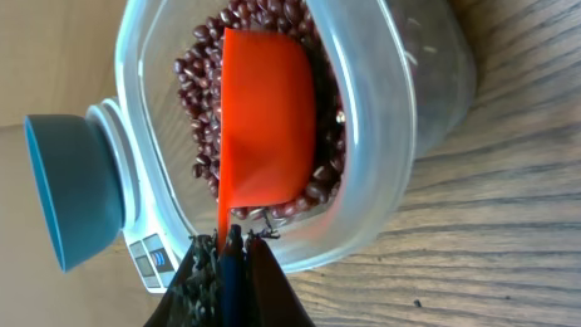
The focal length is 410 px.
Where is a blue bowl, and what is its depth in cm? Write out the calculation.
Pixel: (74, 166)
Opposite edges: (62, 114), (95, 254)
Span in the image = sqrt((95 - 62)**2 + (254 - 114)**2) = 144 px
Physical span ~ 14.0 cm
Depth = focal length * physical span / span in the image = 410 * 14.0 / 144 = 39.9 cm
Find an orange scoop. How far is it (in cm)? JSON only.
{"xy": [266, 74], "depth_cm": 12.2}
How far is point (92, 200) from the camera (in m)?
0.374
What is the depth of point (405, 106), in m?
0.083
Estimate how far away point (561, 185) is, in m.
0.119
